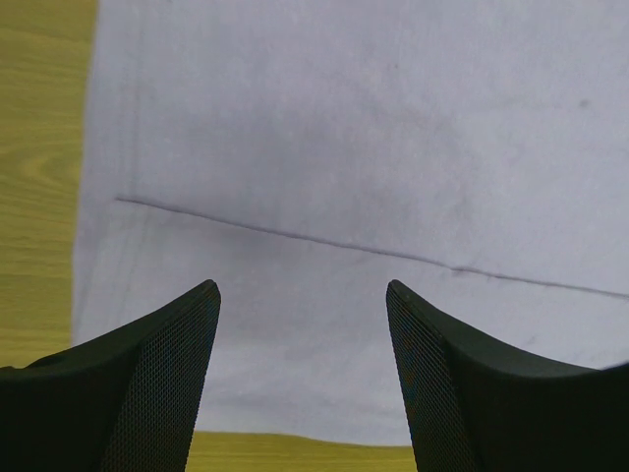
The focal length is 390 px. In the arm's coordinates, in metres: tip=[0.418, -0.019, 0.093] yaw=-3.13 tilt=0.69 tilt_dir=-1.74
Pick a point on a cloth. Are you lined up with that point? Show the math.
Cloth: at (448, 135)
Where the gripper would land if it went straight down: (286, 249)
Offset right in the picture ≈ 0.093 m
Offset up in the picture ≈ 0.063 m
Picture right, in the arm's axes = (cos(yaw), sin(yaw)) = (cos(-3.13), sin(-3.13)) = (-1.000, -0.012)
Picture up, in the arm's axes = (-sin(yaw), cos(yaw)) = (0.012, -1.000)
Move = offset right * picture right + offset up * picture up = 0.093 * (-1.000, -0.012) + 0.063 * (0.012, -1.000) = (-0.092, -0.064) m
New position = tip + move = (0.418, -0.019) + (-0.092, -0.064) = (0.326, -0.083) m
Distance to move = sqrt((-0.092)^2 + (-0.064)^2) = 0.112 m
Lined up (within 0.02 m)? 0.112 >= 0.02, so no
